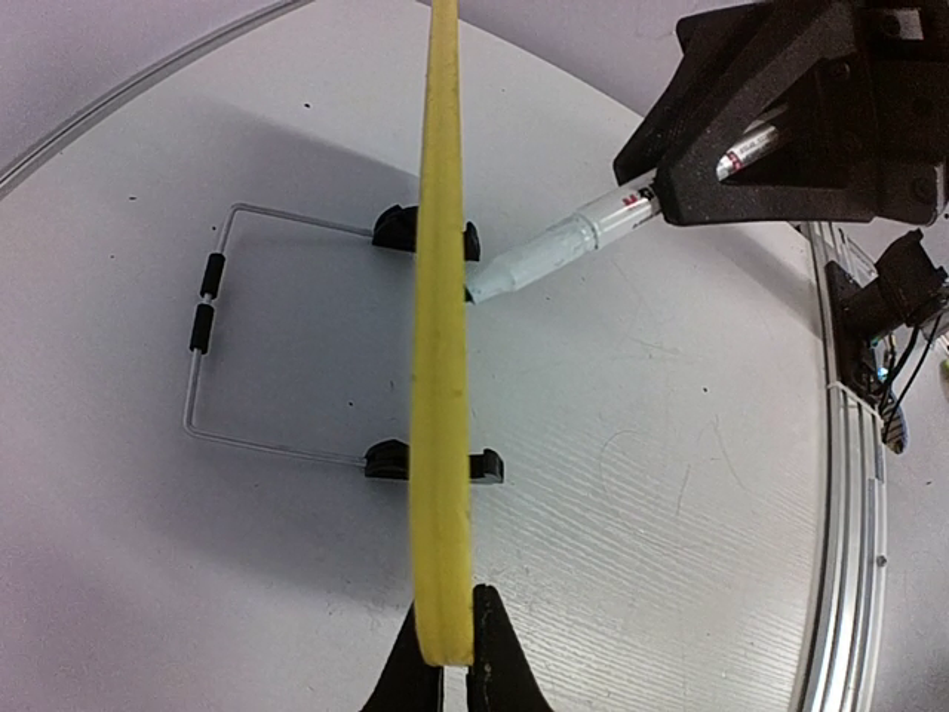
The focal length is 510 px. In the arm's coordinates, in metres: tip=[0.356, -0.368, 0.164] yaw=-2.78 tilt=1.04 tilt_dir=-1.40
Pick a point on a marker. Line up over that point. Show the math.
Marker: at (608, 218)
Where the gripper would land: (367, 619)
Gap right in the image: about 0.020 m
Gap up in the image: about 0.072 m
Image right, in the arm's axes = (cos(yaw), sin(yaw)) = (cos(-2.78), sin(-2.78)) = (-0.935, -0.354)
Image up, in the arm's axes = (-sin(yaw), cos(yaw)) = (0.354, -0.935)
Move = gap right * image right + gap up * image up = 0.020 * (-0.935, -0.354) + 0.072 * (0.354, -0.935) = (0.007, -0.074) m
New position = tip + move = (0.356, -0.368) + (0.007, -0.074) = (0.363, -0.442) m
Length of the move = sqrt(0.007^2 + (-0.074)^2) = 0.074 m
Lined up before the move (within 0.02 m)? 0.074 >= 0.02, so no
